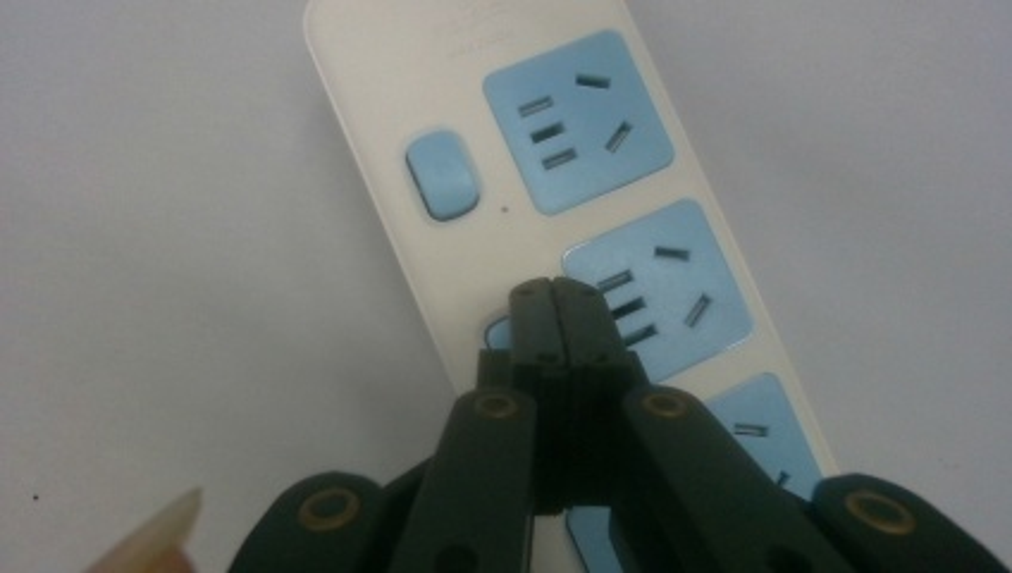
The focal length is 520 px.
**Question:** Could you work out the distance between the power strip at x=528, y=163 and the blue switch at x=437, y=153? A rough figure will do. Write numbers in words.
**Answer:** two centimetres

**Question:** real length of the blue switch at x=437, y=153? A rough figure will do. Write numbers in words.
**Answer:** two centimetres

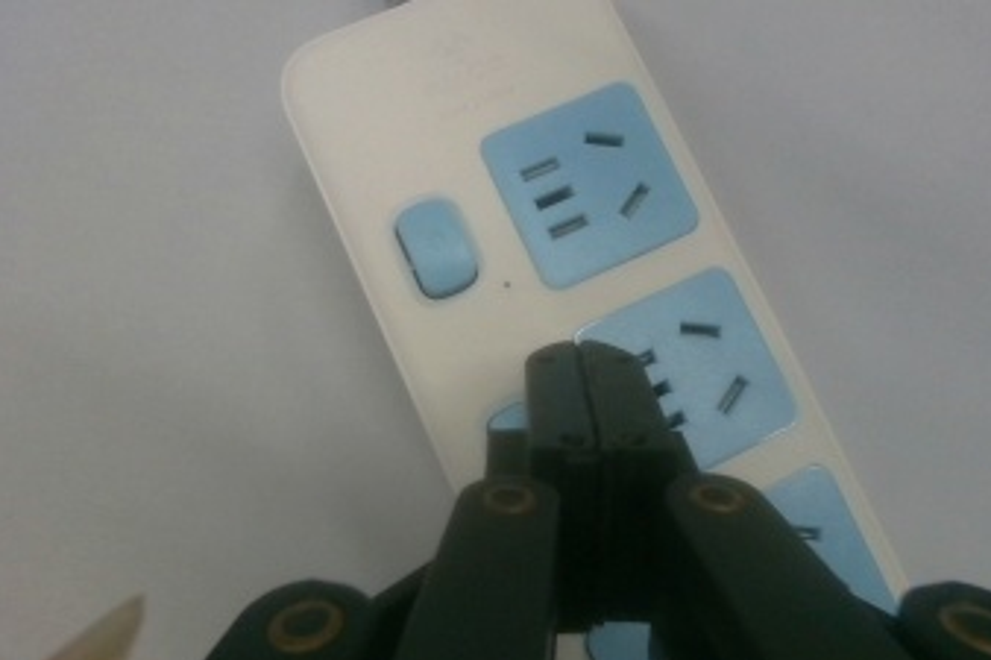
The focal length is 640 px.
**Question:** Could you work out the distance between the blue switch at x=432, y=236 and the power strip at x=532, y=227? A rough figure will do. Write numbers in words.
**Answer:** two centimetres

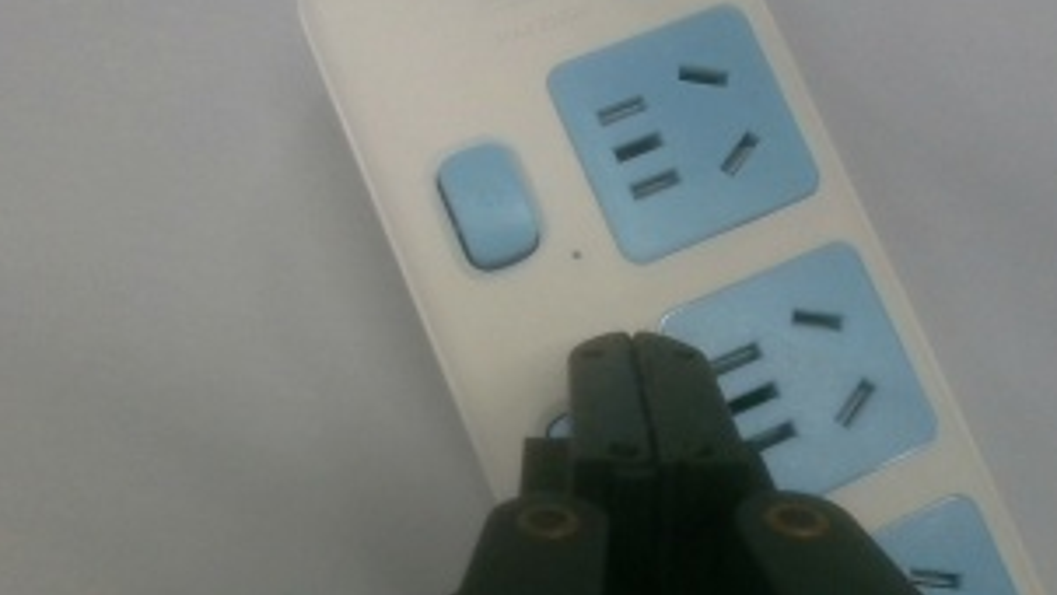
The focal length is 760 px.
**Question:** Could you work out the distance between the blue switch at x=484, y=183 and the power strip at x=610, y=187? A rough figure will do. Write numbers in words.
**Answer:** two centimetres

